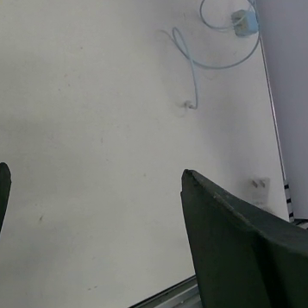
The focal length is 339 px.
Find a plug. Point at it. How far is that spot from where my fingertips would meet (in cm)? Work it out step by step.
Where the fingertips would meet: pixel (94, 175), depth ≈ 14.9 cm
Plug: pixel (242, 20), depth ≈ 61.7 cm
Forward = object depth - fingertip depth = 61.7 - 14.9 = 46.8 cm
Right of the fingertips ≈ 25.3 cm
Down from the fingertips ≈ -22.9 cm
Straight-line distance = √(forward² + right² + down²) = √(46.8² + 25.3² + (-22.9)²) = 57.9 cm
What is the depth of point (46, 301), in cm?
29.7
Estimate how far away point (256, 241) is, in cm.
7.5
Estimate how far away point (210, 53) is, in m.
0.552
